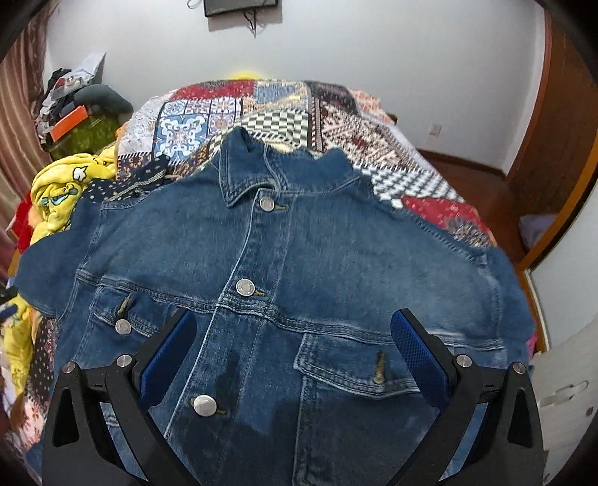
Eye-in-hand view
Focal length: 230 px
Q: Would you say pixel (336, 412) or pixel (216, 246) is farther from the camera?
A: Pixel (216, 246).
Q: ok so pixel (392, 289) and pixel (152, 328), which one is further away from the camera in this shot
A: Pixel (392, 289).
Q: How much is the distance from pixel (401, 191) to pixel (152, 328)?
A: ~36.9 centimetres.
